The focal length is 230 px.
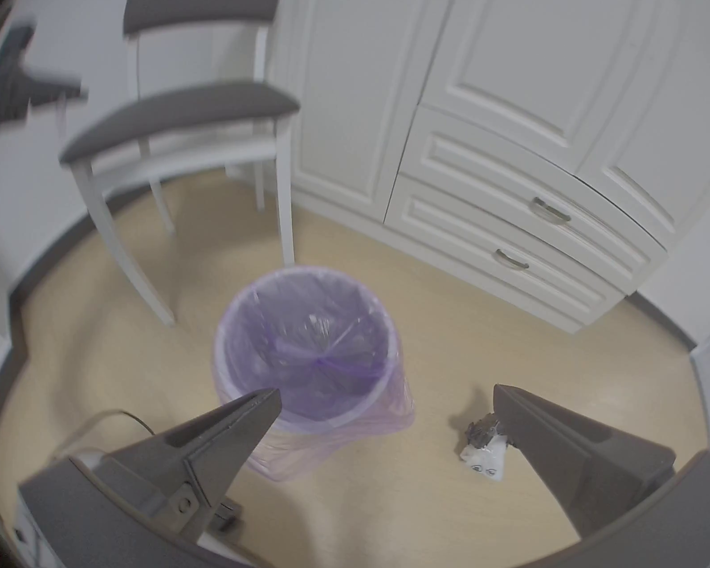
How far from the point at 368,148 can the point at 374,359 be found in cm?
54.1

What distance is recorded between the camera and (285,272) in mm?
343

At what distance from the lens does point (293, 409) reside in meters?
0.246

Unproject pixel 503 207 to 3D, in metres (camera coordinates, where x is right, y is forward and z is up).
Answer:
(0.371, 0.492, 0.192)

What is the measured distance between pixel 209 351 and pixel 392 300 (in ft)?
1.574

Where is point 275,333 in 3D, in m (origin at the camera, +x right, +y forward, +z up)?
(-0.122, 0.348, -0.076)

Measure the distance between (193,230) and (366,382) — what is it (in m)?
0.783

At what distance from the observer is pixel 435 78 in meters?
0.376

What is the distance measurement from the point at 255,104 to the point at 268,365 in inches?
14.66

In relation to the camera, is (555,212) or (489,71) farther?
(555,212)

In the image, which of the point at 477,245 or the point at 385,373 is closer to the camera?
the point at 385,373

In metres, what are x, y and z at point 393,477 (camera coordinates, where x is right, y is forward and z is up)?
(0.063, 0.364, -0.375)

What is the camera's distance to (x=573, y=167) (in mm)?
341

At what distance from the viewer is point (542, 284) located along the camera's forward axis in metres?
0.562

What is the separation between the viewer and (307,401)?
0.863 ft

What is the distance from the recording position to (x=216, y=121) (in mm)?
251

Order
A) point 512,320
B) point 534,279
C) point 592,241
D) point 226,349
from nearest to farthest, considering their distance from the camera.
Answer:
point 226,349, point 592,241, point 534,279, point 512,320

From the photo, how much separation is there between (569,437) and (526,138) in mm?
573

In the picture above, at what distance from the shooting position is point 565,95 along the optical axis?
0.856ft

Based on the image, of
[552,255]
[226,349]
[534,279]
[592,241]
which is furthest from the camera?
[534,279]

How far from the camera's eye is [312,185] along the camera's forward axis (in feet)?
2.457

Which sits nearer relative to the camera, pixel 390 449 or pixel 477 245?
pixel 390 449

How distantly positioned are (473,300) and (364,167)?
0.528 m
